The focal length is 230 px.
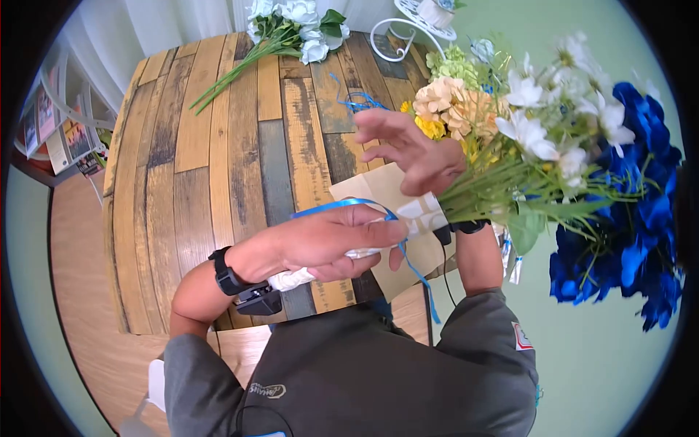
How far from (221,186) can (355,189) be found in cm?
27.1

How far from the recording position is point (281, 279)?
256mm

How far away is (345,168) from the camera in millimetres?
466

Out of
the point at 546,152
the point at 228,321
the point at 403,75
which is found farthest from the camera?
the point at 403,75

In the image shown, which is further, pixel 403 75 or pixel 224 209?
pixel 403 75

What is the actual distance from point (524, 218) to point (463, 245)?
17.6 cm

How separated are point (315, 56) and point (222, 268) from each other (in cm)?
54.2

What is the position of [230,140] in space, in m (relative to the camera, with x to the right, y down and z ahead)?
(-0.257, -0.164, 0.406)

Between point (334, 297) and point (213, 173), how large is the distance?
34.6 centimetres

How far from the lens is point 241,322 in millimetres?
347

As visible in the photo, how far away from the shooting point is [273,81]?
1.506 feet

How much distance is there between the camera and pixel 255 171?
0.409 meters

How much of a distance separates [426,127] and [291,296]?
454 mm

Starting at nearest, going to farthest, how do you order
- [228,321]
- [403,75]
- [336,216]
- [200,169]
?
[336,216] → [228,321] → [200,169] → [403,75]

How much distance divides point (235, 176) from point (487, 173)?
0.419m

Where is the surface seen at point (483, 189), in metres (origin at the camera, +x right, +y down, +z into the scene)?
(0.101, -0.022, 0.149)

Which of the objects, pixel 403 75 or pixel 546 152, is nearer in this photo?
pixel 546 152

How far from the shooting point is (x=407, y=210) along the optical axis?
7.16 inches

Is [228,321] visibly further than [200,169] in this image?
No

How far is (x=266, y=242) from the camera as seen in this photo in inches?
8.26

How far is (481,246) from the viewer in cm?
29.2

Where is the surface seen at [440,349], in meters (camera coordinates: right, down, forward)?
(0.125, 0.185, 0.256)

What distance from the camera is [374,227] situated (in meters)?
0.183
